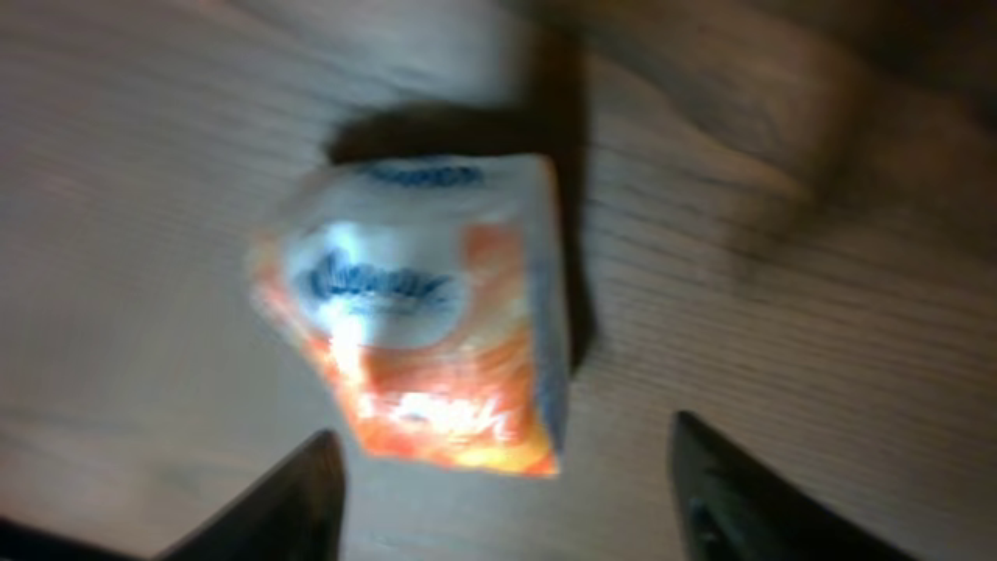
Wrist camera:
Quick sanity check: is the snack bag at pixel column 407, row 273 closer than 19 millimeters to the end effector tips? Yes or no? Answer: no
